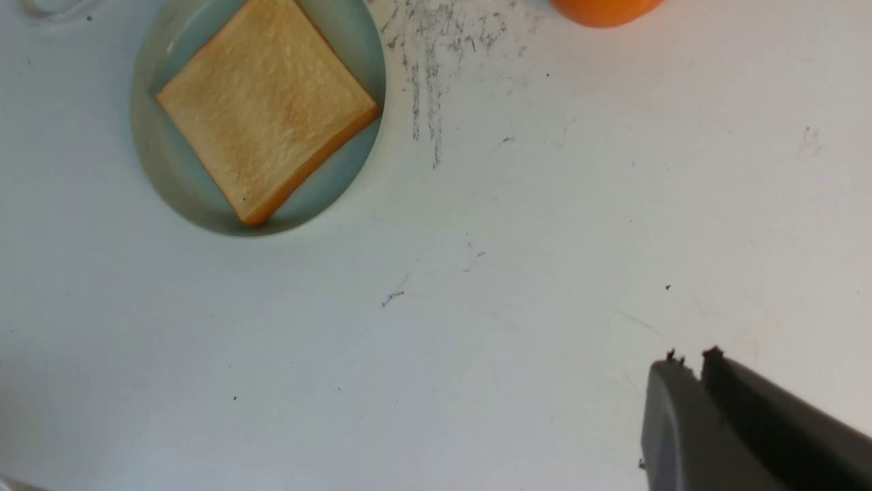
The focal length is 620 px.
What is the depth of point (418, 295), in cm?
38.8
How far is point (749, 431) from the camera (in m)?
0.087
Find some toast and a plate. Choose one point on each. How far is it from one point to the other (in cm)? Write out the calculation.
Toast: at (268, 104), depth ~ 39.4 cm
Plate: at (165, 166), depth ~ 42.7 cm
Difference across the image ~ 8.7 cm
Depth difference = 42.7 - 39.4 = 3.3 cm
Straight-line distance = sqrt(difference across the image**2 + depth difference**2) = sqrt(8.7**2 + 3.3**2) = 9.3 cm
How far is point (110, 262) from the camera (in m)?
0.448
